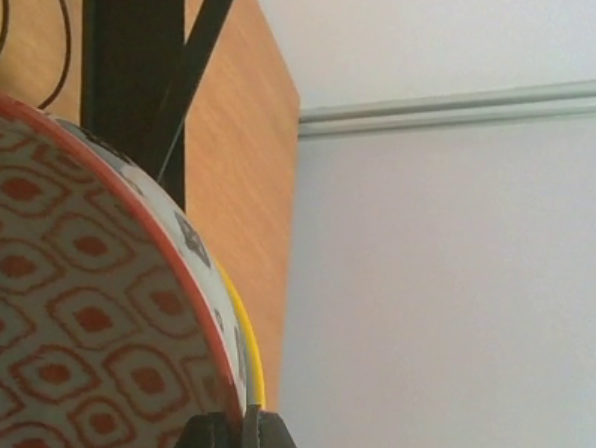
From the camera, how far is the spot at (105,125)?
24.2 centimetres
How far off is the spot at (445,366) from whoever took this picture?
61.6 centimetres
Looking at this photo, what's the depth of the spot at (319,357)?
64.6 centimetres
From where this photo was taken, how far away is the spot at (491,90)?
68.7 centimetres
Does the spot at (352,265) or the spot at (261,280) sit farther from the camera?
The spot at (352,265)
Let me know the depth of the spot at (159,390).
12.3 centimetres
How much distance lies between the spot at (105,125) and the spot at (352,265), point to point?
46.7 centimetres
